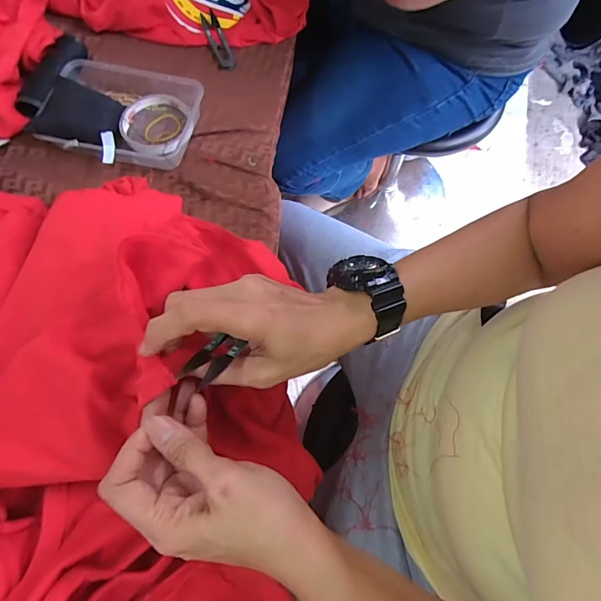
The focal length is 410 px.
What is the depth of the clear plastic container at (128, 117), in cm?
48.7
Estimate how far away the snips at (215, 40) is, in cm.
55.7
